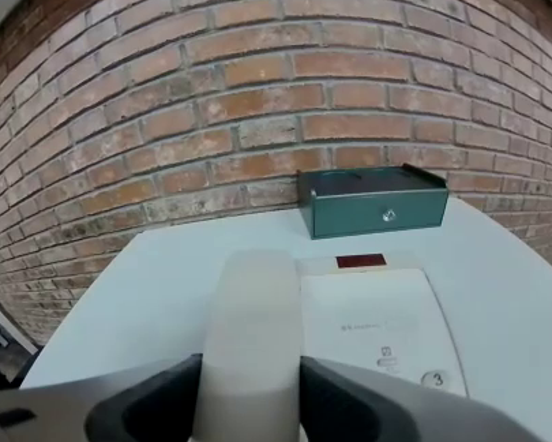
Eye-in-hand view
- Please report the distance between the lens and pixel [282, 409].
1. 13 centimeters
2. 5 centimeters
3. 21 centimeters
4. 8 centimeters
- 4
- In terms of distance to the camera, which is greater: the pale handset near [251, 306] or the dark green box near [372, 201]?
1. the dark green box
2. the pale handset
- 1
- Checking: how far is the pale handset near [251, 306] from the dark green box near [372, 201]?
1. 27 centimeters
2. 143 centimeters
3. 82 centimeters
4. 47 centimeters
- 1
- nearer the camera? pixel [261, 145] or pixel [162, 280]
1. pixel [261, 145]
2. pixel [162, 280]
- 2
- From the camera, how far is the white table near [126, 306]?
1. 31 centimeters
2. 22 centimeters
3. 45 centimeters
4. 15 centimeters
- 2
